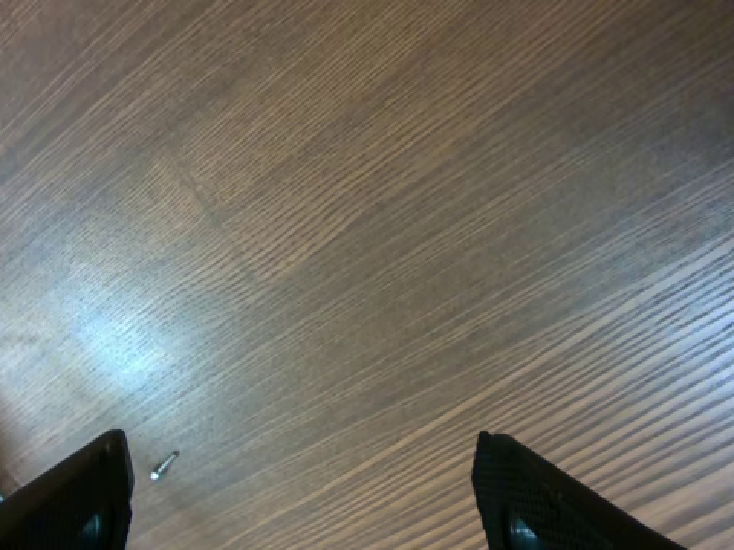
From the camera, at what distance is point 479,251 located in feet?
0.910

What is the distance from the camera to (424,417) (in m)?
0.295

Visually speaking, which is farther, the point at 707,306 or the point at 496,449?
the point at 707,306

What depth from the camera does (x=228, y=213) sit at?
280mm

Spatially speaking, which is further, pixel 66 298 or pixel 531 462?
pixel 66 298

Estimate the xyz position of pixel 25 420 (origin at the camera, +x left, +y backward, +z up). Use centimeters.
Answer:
(23.1, -31.1, -9.9)

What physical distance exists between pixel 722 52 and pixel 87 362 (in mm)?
388

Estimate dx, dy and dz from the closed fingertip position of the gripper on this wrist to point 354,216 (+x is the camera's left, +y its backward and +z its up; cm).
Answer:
(-0.2, -18.3, 6.7)

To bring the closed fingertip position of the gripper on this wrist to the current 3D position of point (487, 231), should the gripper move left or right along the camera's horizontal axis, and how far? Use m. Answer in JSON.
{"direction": "right", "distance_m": 0.074}

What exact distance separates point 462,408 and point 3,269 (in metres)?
0.298

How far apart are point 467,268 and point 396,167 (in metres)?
0.067

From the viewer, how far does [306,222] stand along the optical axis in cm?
27.9

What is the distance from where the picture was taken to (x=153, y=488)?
1.031 ft

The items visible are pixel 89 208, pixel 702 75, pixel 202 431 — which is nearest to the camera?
pixel 702 75

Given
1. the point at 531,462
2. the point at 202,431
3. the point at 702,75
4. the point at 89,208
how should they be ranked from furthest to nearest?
the point at 202,431, the point at 89,208, the point at 702,75, the point at 531,462

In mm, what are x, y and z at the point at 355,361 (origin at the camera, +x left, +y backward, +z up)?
(7, -292, -50)

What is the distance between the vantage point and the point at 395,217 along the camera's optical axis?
0.276 metres

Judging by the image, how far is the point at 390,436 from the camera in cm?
29.8

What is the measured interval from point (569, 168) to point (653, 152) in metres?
0.040

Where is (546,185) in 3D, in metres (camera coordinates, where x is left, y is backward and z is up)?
(-0.093, -0.270, 0.047)

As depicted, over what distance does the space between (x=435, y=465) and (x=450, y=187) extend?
16.3 cm

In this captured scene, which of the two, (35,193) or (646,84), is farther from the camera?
(35,193)

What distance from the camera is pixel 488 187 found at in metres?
0.271

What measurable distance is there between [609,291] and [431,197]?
0.349 ft

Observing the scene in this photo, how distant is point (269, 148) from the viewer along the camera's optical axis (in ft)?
0.896

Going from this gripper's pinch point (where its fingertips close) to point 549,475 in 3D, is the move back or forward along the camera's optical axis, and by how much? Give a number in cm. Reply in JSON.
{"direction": "back", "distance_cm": 1.8}

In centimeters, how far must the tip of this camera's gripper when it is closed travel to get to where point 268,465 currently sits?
23.4
